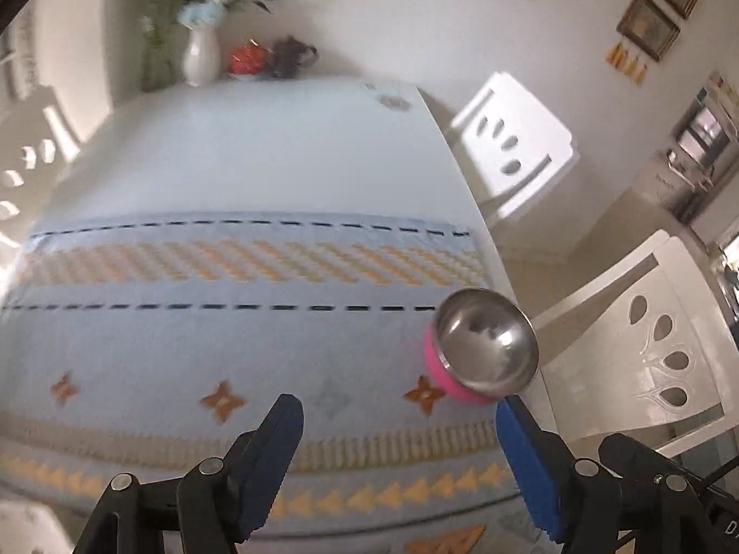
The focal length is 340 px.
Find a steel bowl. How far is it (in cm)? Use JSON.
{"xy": [486, 345], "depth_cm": 34.2}
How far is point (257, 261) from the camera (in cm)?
36.0
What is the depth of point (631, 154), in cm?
105.3
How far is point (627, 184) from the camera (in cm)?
121.0
